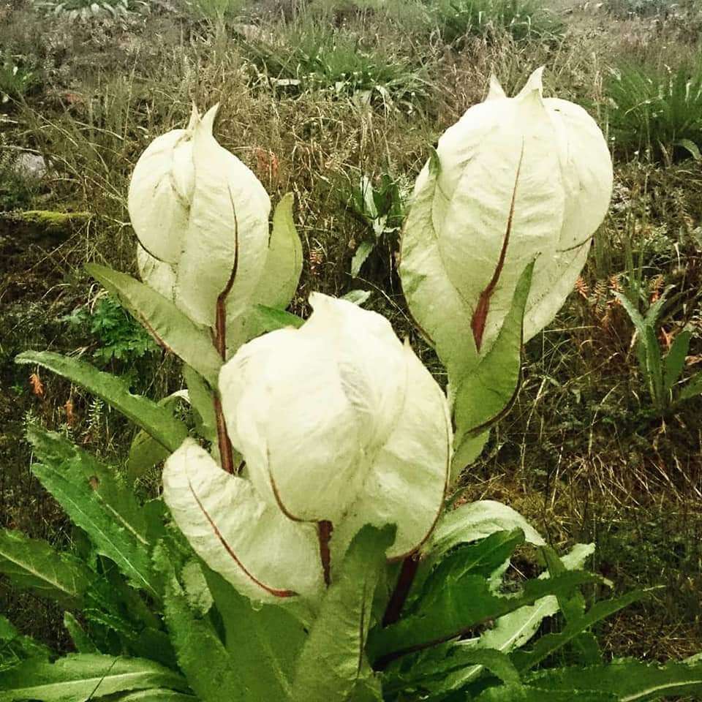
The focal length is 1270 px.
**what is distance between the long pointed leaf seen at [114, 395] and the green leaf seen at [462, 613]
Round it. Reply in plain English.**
9 inches

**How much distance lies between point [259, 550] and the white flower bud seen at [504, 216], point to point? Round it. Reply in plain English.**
It's about 6 inches.

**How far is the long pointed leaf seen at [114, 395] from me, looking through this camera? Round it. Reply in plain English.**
25 inches or so.

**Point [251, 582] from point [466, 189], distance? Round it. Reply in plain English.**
approx 7 inches

